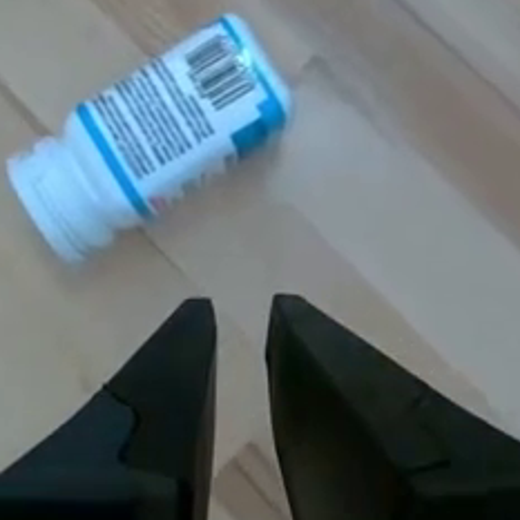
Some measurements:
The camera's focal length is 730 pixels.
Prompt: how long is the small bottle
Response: Approx. 8.2 cm

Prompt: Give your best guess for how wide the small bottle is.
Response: Approx. 3.6 cm

